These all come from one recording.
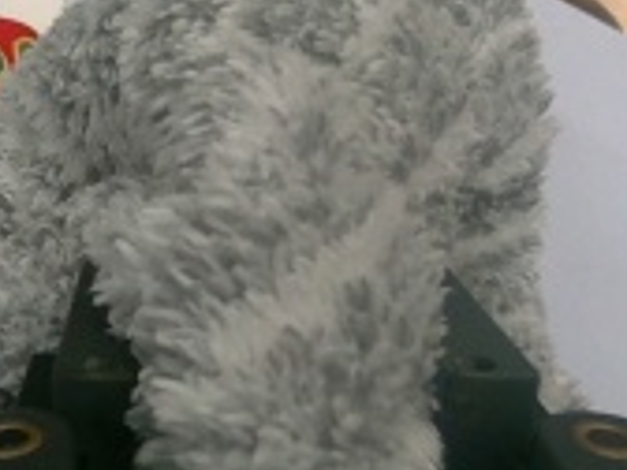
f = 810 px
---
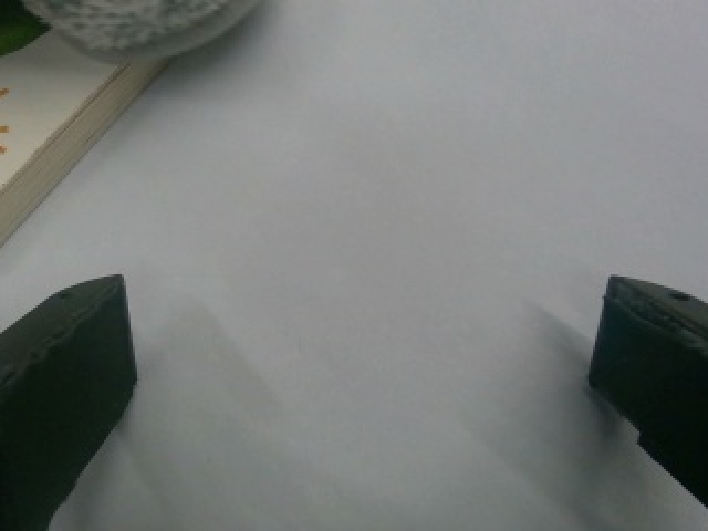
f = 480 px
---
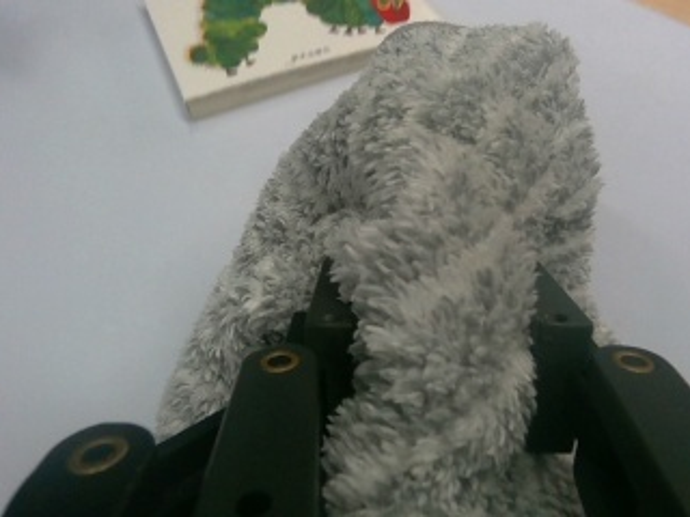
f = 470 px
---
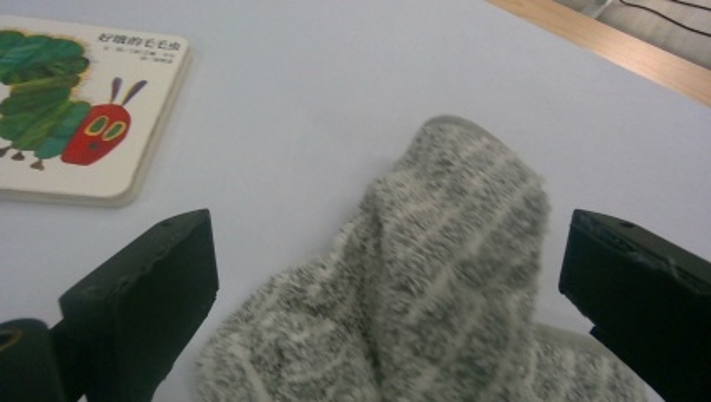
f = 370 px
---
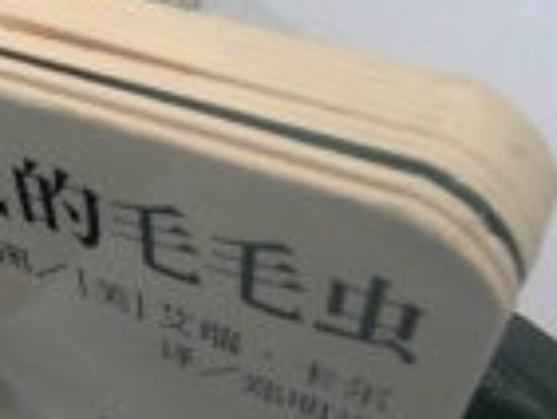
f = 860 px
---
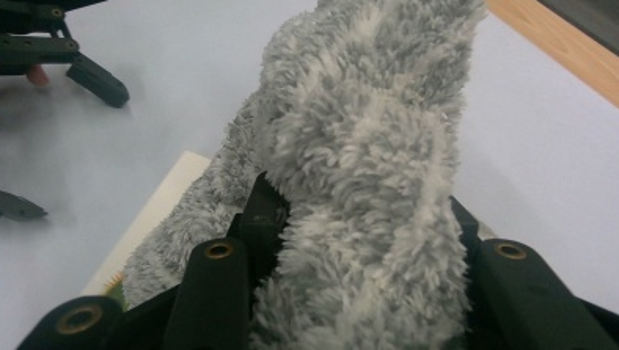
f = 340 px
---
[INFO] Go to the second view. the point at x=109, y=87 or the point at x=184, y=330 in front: the point at x=184, y=330
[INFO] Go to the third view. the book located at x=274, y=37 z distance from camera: 12.0 in
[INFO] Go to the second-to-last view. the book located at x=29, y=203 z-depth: 2.4 in
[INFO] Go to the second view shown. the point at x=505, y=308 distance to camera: 4.2 in
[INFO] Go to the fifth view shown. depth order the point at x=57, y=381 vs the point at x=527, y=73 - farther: the point at x=527, y=73
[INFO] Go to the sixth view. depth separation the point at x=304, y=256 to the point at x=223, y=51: 8.9 in
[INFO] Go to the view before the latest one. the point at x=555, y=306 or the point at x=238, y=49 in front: the point at x=238, y=49
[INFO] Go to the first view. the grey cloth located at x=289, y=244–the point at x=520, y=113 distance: 3.0 in
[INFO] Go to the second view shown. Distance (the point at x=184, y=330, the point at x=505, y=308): 2.7 in
